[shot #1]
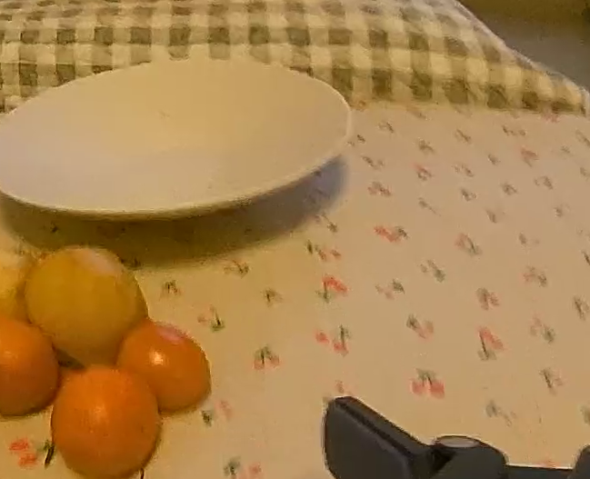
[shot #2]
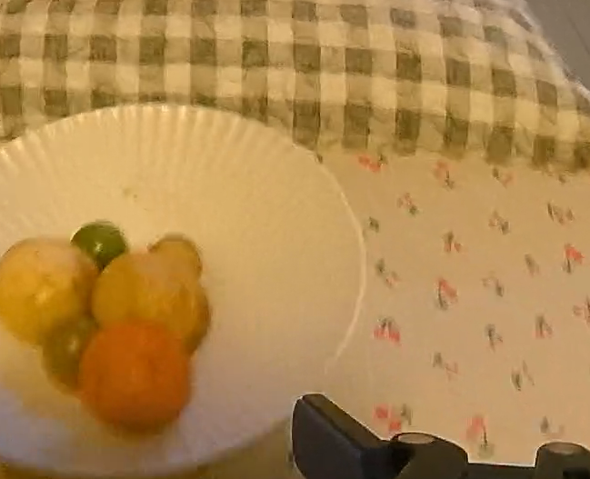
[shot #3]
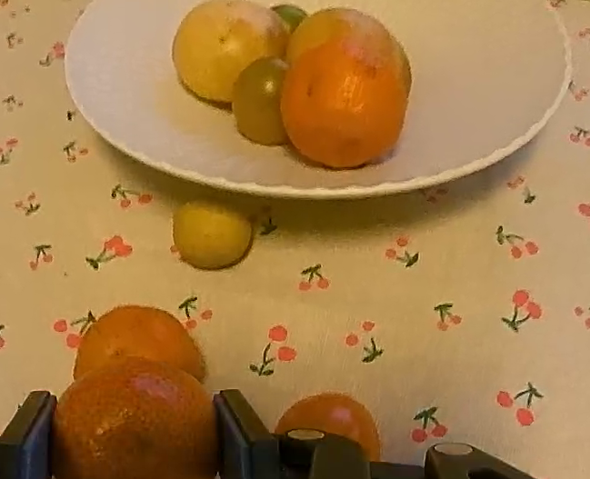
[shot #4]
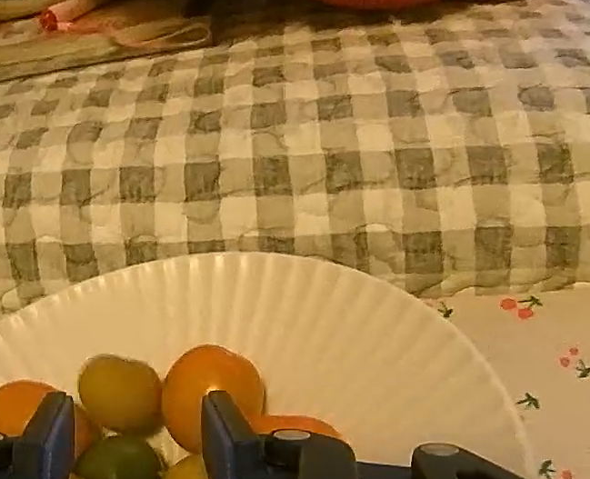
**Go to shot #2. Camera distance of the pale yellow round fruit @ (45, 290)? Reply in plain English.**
The pale yellow round fruit @ (45, 290) appears at a camera distance of 26.9 cm.

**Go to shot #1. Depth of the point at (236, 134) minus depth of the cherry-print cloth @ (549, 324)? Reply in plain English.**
Taking the cherry-print cloth @ (549, 324) as the reference, the point at (236, 134) is farther away by 12.1 cm.

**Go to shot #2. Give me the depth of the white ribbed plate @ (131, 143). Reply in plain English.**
The camera's distance to the white ribbed plate @ (131, 143) comes out to 35.2 cm.

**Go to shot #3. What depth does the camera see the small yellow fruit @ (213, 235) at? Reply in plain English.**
The small yellow fruit @ (213, 235) lies at roughly 23.1 cm from the camera.

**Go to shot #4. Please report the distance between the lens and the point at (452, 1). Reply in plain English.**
From the lens, the point at (452, 1) is about 39.5 cm away.

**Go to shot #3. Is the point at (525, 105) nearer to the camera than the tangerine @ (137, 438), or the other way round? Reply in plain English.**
Looking at the tangerine @ (137, 438) and the point at (525, 105), the camera sits closer to the tangerine @ (137, 438).

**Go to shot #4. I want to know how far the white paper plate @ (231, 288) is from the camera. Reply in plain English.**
The estimated depth of the white paper plate @ (231, 288) from the camera is 24.6 cm.

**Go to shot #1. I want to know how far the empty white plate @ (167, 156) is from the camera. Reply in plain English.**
In camera coordinates, the empty white plate @ (167, 156) has a depth of 41.3 cm.

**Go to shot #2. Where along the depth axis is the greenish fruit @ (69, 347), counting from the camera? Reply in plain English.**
Looking through the camera, the greenish fruit @ (69, 347) is about 25.7 cm away.

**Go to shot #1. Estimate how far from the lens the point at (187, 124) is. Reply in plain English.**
Seen from the camera, the point at (187, 124) lies at a depth of 43.5 cm.

